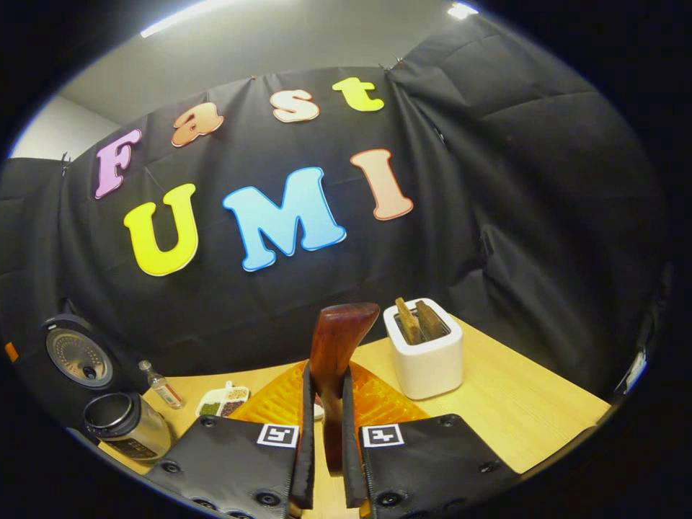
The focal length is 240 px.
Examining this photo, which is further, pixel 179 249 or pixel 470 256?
pixel 470 256

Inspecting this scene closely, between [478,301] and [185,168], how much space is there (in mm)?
1285

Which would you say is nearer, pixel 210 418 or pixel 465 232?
pixel 210 418

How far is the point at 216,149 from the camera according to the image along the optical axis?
2.248ft

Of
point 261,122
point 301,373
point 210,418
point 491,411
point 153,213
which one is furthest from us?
point 261,122

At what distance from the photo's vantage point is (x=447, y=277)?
0.88 metres

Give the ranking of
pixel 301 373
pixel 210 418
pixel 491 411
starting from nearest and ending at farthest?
pixel 210 418
pixel 301 373
pixel 491 411

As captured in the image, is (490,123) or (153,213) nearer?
(490,123)

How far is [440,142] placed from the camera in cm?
78.1

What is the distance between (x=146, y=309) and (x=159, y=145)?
0.77 meters

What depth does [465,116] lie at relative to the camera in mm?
623

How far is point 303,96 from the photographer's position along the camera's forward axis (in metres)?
0.77

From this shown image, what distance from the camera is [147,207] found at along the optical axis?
59.7 centimetres

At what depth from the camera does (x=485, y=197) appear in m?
0.72

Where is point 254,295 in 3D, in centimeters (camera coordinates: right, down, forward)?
(-30.6, 13.9, 73.0)

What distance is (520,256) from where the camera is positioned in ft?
2.11

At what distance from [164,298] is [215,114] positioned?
862 mm

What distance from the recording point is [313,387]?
0.11 metres

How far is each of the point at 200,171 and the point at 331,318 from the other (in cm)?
87.0

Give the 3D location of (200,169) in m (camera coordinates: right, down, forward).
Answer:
(-0.526, -0.382, 0.671)

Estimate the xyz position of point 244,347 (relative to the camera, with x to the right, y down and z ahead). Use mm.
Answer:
(-358, 356, 718)

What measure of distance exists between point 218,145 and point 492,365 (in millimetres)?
1149

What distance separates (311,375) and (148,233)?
2.813 ft
